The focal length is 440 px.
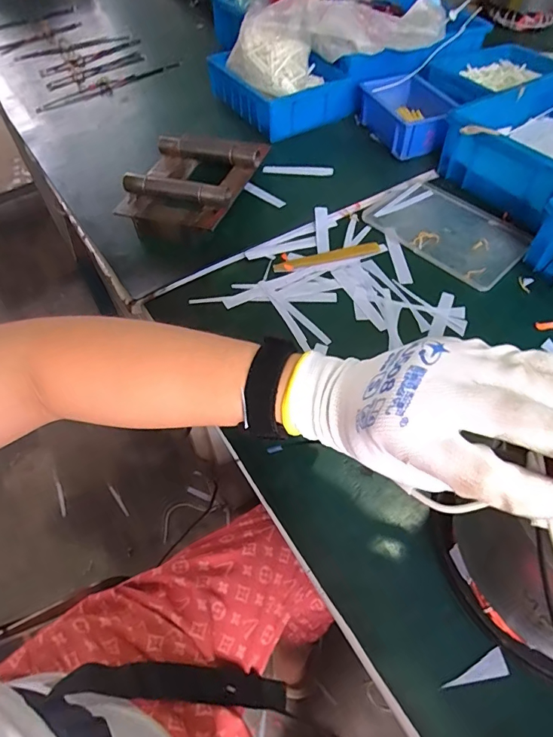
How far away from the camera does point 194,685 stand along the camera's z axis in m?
0.428

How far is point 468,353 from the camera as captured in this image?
0.225m

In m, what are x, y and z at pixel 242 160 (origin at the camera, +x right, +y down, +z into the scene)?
(-0.044, -0.269, 0.573)

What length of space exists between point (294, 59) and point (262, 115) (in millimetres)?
98

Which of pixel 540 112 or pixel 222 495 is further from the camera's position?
pixel 222 495

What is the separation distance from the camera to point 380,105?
687 millimetres

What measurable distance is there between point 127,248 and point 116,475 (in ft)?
2.672

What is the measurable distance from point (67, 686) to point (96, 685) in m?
0.024

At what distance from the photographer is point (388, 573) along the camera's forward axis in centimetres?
33.9

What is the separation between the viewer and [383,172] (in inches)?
24.40

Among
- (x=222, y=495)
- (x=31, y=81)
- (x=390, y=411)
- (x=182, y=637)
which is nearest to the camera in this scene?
(x=390, y=411)

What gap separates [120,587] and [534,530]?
47.1 centimetres

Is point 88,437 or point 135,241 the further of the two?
point 88,437

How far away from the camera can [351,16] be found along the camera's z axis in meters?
0.621

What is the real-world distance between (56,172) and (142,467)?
2.501 feet

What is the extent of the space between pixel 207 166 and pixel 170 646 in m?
0.597

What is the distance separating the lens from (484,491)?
0.189 m

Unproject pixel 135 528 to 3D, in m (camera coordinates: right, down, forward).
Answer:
(-0.361, 0.411, 1.134)

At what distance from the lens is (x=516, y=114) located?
2.074 ft

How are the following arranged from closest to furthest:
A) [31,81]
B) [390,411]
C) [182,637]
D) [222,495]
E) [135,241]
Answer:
[390,411]
[182,637]
[135,241]
[31,81]
[222,495]

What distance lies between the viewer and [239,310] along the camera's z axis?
1.607 ft

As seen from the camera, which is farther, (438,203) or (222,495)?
(222,495)

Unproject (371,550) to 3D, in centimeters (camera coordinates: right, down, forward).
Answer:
(7.5, 14.4, 34.9)
